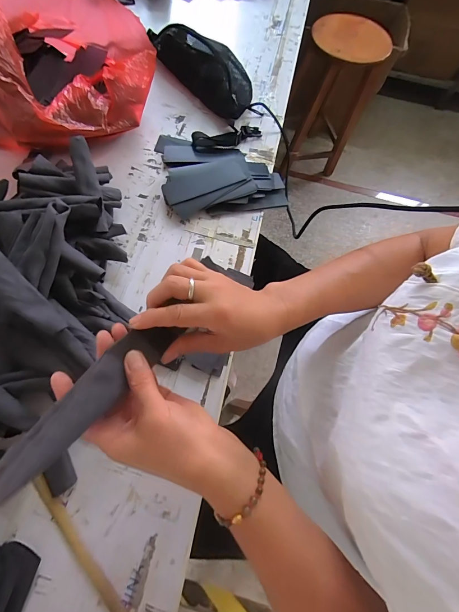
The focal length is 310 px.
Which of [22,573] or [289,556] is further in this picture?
[22,573]

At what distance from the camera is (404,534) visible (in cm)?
22.7

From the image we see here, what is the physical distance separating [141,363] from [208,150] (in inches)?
17.64

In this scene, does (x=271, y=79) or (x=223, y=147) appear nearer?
(x=223, y=147)

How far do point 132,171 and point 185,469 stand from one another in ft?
1.592

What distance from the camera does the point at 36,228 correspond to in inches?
15.54

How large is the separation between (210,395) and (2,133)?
56.9cm

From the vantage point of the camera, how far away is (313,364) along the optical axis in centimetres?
41.0

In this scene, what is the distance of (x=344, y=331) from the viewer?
1.343 ft

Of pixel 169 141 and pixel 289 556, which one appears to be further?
pixel 169 141

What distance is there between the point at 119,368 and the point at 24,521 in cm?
26.3

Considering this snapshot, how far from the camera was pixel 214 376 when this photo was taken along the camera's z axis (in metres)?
0.479

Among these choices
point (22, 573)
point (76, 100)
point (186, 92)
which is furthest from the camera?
point (186, 92)

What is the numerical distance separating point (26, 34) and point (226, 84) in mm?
444

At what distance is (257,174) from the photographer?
1.845 feet

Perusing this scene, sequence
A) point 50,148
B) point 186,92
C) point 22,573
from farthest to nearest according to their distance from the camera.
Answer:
point 186,92 → point 50,148 → point 22,573

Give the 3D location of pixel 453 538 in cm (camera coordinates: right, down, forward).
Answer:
(11.5, 11.5, 20.7)

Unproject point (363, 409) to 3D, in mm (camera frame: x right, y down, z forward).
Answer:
(98, 71, 270)

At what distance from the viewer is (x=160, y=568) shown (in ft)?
1.398

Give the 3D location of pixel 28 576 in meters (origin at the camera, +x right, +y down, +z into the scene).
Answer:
(-0.221, 0.280, 0.393)

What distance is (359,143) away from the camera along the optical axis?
1.570 meters

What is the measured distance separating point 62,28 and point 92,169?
0.380m

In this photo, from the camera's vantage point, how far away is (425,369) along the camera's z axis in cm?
25.2
